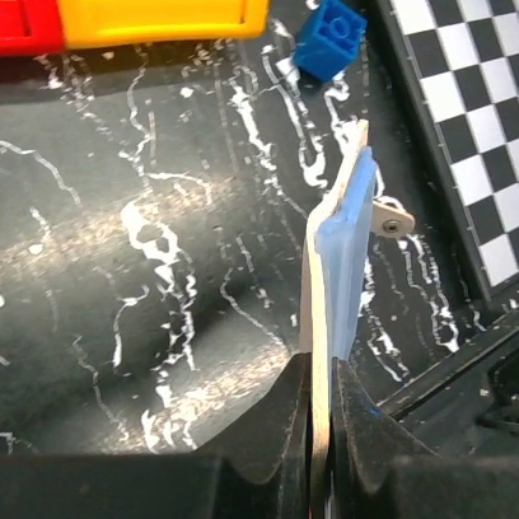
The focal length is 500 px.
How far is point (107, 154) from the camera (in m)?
0.297
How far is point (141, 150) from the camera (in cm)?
30.7
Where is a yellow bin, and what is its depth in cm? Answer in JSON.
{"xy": [92, 22], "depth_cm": 25.9}
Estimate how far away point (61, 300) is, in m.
0.281
